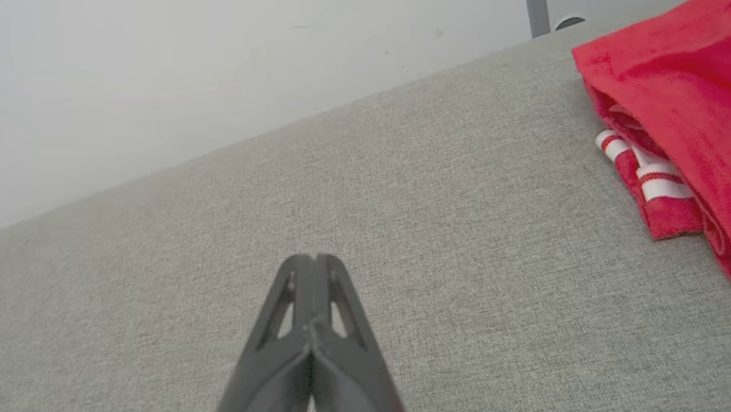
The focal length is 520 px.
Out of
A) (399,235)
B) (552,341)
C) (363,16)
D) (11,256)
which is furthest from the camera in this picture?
(363,16)

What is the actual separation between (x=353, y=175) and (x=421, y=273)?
0.097 m

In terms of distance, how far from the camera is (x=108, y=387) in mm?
249

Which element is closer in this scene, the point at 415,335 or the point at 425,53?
the point at 415,335

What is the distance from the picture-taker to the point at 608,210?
240mm

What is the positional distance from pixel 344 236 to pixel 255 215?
7.3 cm

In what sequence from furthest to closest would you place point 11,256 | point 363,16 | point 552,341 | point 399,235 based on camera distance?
1. point 363,16
2. point 11,256
3. point 399,235
4. point 552,341

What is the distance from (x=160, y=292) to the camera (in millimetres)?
294

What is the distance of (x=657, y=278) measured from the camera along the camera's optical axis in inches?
8.23

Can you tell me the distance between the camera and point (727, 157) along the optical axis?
0.213 m

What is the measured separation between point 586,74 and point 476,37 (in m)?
0.374

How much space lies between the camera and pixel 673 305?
19.9cm

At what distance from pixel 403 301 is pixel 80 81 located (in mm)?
576

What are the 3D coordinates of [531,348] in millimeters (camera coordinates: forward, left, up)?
(203, -60, -52)

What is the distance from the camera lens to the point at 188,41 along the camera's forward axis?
1.994 feet

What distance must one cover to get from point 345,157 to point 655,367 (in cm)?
20.7

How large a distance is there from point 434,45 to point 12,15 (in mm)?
506

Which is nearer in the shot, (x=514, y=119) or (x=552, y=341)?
(x=552, y=341)

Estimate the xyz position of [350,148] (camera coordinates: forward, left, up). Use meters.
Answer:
(0.348, 0.011, 0.038)

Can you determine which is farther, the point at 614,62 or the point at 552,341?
the point at 614,62

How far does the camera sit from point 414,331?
0.222 metres

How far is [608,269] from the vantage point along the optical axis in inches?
8.61

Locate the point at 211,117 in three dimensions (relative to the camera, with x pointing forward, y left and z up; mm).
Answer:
(668, 202, 115)
